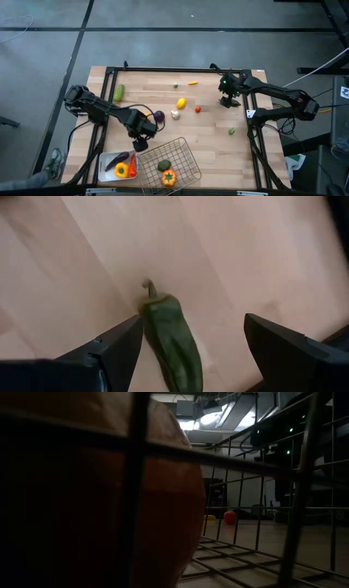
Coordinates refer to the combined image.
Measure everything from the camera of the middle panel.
[INFO] more remote of the spot at pixel (x=233, y=374) and the green pepper seen at (x=172, y=340): spot at pixel (x=233, y=374)
[INFO] the spot at pixel (x=184, y=265) or the spot at pixel (x=302, y=344) farther away: spot at pixel (x=184, y=265)
[INFO] direct distance the spot at pixel (x=17, y=271)–the green pepper seen at (x=172, y=340) (centimeters): 15
[INFO] the spot at pixel (x=49, y=209) depth (from camera) (centimeters): 15
[INFO] the spot at pixel (x=297, y=224) distance from viewpoint (centimeters): 20
[INFO] the spot at pixel (x=17, y=271) distance to camera (centimeters): 16
